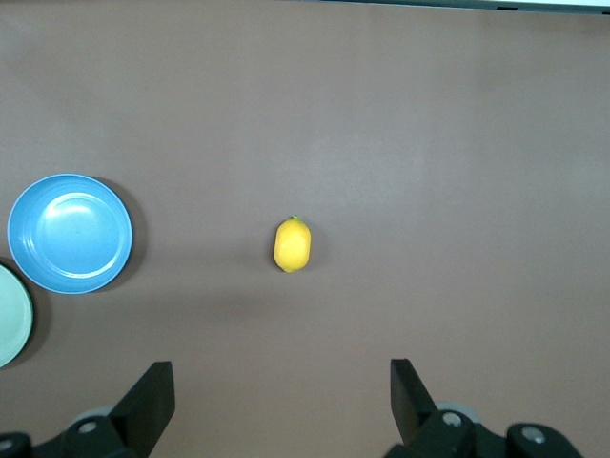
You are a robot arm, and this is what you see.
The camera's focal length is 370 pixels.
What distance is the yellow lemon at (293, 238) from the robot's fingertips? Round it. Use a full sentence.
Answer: The distance separating the yellow lemon at (293, 238) from the fingertips is 42cm.
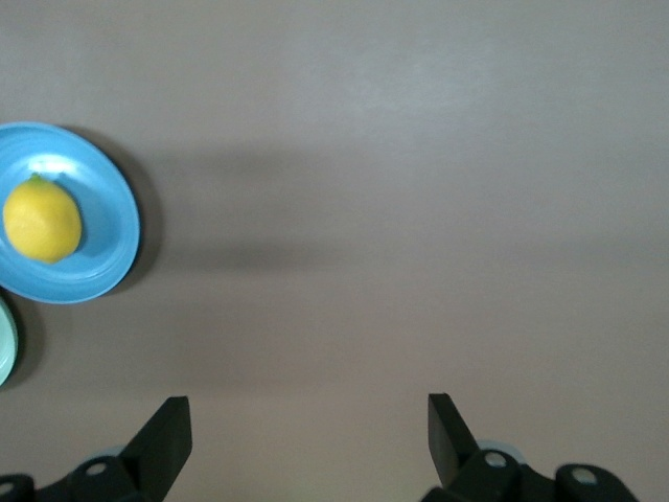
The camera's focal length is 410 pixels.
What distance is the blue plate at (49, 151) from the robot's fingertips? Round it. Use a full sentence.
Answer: The distance separating the blue plate at (49, 151) from the fingertips is 43cm.
